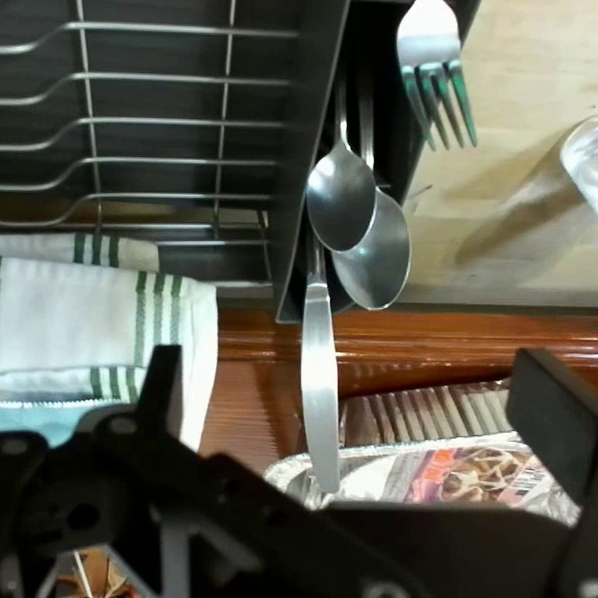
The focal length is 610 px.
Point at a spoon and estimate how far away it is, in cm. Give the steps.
Pixel: (340, 185)
Edges: (340, 59), (340, 250)
Apparent size = 250 − 59 = 191 px
Actual size ≈ 9.8 cm
Depth = focal length × actual size / apparent size = 610 × 9.8 / 191 = 31.3 cm
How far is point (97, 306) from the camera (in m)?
0.388
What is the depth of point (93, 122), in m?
0.389
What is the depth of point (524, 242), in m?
0.572
